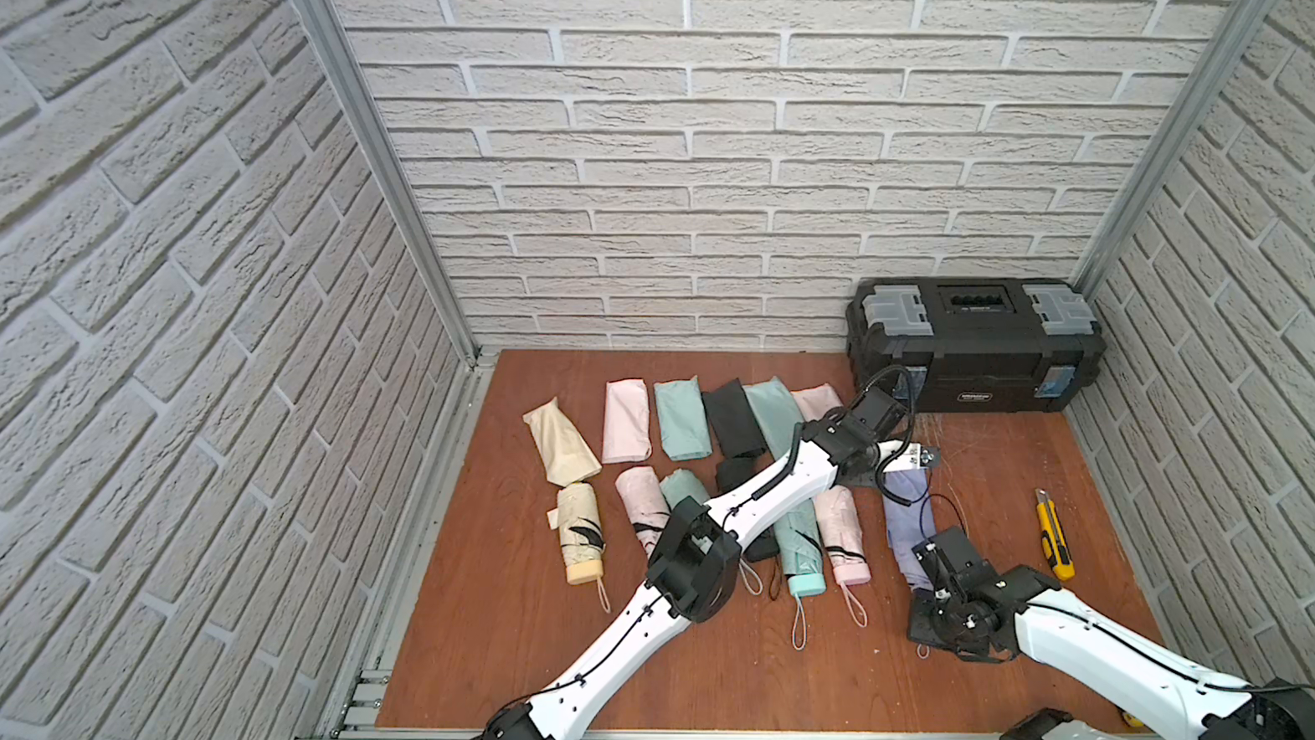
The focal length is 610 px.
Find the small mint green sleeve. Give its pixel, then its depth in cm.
(780, 415), 112.1 cm
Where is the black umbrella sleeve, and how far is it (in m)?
(734, 426), 1.098 m
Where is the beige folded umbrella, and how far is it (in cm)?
(575, 518), 94.7 cm
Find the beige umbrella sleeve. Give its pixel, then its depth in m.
(565, 455), 1.040 m
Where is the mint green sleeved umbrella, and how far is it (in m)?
(680, 413), 1.117 m
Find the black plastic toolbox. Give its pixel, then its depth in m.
(1007, 344), 1.020 m
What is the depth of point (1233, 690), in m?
0.46
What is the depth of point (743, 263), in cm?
111.8
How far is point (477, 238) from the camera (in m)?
1.07
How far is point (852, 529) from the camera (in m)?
0.95
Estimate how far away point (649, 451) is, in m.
1.06
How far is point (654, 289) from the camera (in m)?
1.16
